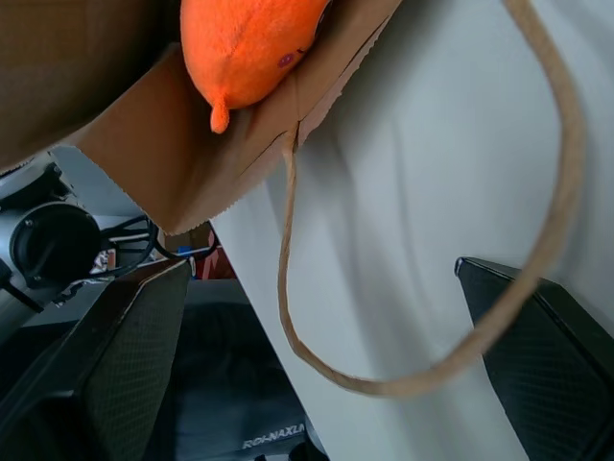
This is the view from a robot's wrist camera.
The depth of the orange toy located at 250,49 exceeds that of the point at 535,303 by 2 inches.
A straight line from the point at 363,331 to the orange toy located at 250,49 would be 4 inches long.
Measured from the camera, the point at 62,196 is 11 inches away.
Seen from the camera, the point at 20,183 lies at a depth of 10 inches.
